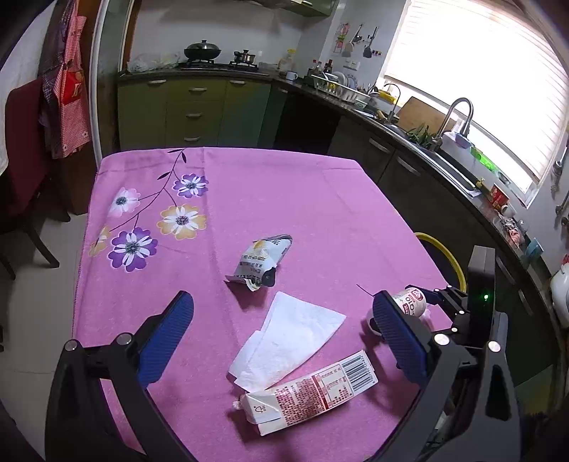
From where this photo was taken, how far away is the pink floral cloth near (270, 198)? roughly 0.368 metres
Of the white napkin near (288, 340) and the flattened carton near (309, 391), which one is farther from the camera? the white napkin
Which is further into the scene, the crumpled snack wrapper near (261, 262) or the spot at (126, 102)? the spot at (126, 102)
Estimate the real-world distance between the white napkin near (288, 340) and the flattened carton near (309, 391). roughly 0.065 metres
